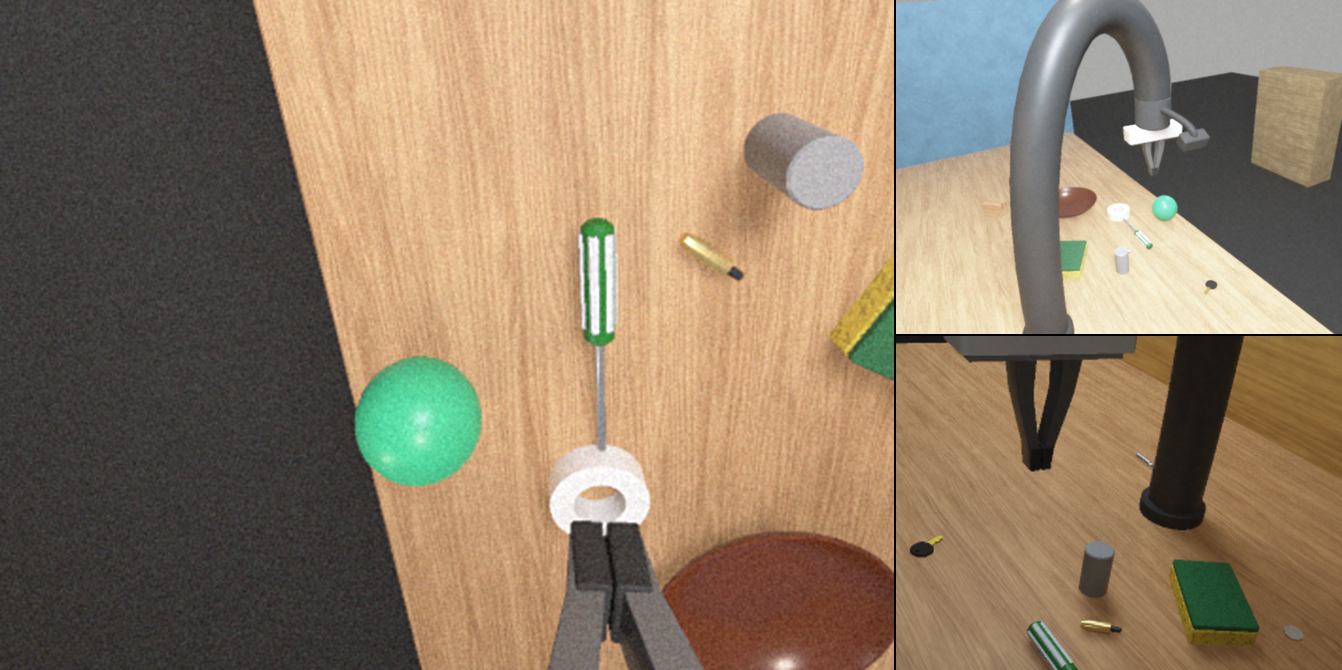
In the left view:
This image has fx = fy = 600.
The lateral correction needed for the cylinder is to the right.
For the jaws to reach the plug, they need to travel 0.075 metres to the right, 0.000 metres up and 0.178 metres forward.
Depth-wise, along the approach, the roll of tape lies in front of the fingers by 0.171 metres.
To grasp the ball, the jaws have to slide left.
